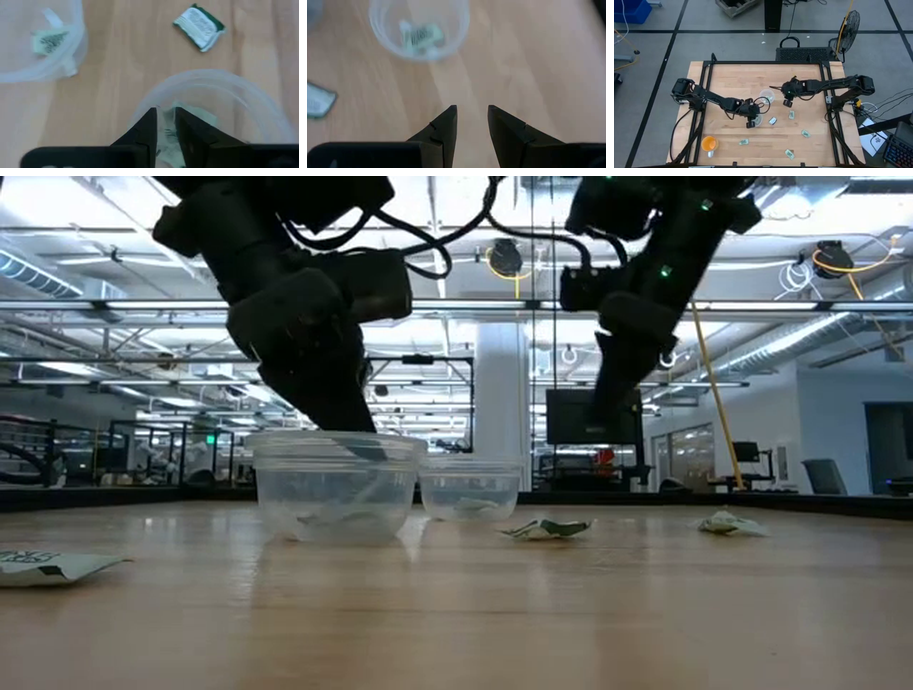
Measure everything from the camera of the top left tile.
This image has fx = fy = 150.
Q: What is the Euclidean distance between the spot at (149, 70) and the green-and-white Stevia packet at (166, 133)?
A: 7 centimeters.
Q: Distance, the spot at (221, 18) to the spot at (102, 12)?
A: 14 centimeters.
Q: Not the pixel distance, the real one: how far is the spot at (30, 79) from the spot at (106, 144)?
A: 11 centimeters.
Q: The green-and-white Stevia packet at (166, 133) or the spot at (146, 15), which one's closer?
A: The green-and-white Stevia packet at (166, 133).
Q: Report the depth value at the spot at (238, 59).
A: 16 centimeters.
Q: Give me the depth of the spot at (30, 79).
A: 16 centimeters.
